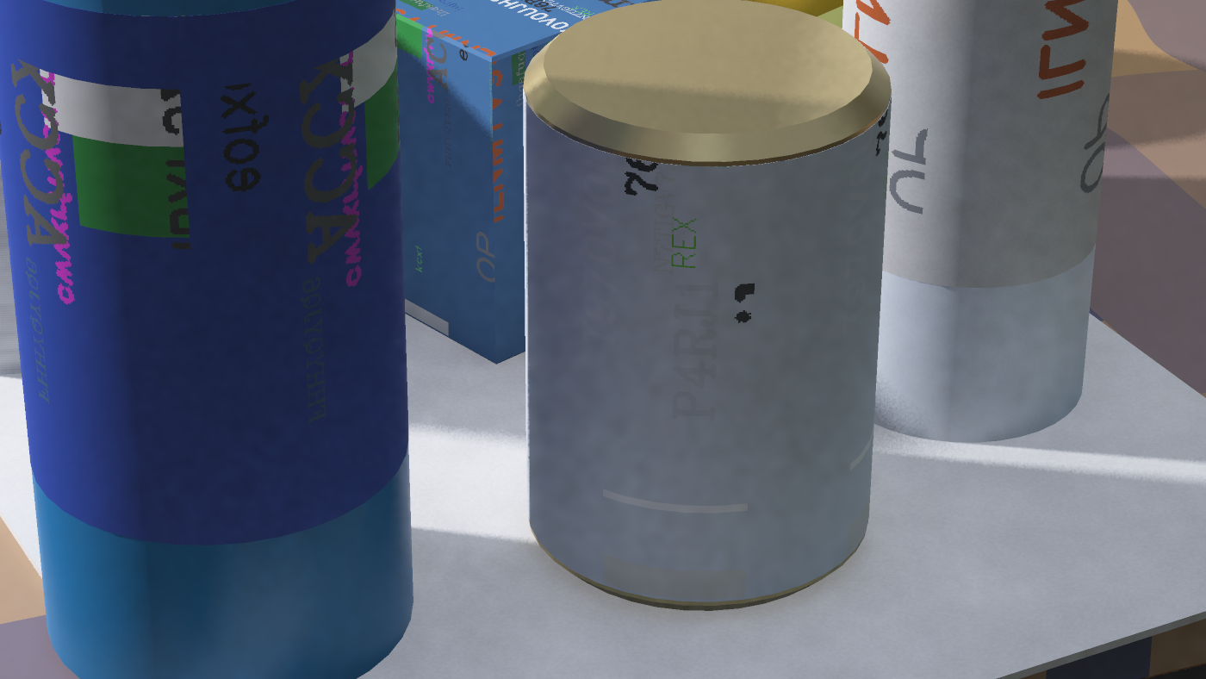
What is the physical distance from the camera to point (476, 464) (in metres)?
0.707

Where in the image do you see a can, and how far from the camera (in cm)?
[702,298], 61.5 cm

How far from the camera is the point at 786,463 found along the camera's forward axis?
25.12 inches

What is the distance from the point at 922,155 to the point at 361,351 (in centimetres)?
14.8

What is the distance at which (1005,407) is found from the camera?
2.337ft

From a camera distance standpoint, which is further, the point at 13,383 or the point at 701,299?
the point at 13,383

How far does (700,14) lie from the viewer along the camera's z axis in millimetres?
652

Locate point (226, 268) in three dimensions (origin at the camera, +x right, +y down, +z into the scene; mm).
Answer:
(-69, -13, 575)

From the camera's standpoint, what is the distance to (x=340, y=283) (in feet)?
1.936

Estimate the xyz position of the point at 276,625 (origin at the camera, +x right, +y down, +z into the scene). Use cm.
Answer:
(-6.4, 5.6, 61.6)

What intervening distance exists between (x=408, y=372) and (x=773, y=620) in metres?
0.131

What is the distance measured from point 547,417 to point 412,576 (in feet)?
0.144

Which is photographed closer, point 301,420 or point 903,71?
point 301,420

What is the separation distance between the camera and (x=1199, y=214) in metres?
0.820

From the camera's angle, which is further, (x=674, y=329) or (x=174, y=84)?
(x=674, y=329)

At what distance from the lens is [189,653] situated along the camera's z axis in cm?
61.7

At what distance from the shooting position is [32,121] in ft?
1.877

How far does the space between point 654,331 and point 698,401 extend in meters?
0.018
